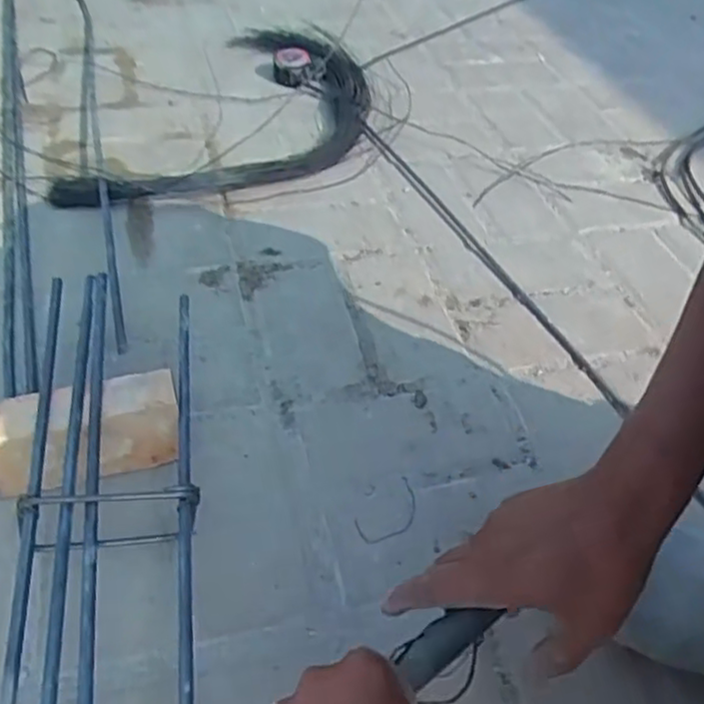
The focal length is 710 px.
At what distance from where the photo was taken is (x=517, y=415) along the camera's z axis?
667 mm

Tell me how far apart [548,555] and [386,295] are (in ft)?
1.462

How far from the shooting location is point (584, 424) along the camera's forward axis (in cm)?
66.4

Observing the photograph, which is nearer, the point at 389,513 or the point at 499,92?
the point at 389,513

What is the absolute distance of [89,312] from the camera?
613 mm

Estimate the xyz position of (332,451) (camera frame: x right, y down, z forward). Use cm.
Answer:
(-1.8, 8.8, 62.2)

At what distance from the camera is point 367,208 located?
35.65 inches

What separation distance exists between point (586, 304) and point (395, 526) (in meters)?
0.371

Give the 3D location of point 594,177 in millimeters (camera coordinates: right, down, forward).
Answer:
(336, -242, 979)

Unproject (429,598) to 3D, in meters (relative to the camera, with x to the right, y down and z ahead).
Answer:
(0.044, 0.140, 0.400)

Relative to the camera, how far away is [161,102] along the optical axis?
1.088 metres

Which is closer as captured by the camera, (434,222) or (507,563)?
(507,563)

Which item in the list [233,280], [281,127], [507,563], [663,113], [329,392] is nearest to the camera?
[507,563]

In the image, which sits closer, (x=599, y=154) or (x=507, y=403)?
(x=507, y=403)

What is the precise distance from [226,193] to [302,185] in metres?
0.101

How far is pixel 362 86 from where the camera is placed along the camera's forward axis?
1079 millimetres

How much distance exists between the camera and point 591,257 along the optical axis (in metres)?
0.851

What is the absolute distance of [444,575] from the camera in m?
0.400

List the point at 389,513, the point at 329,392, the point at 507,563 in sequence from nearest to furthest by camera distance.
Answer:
the point at 507,563 < the point at 389,513 < the point at 329,392

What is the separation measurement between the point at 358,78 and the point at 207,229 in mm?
405

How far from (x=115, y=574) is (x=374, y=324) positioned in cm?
35.4

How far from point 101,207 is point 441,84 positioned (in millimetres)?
623

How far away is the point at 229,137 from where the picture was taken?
42.28 inches
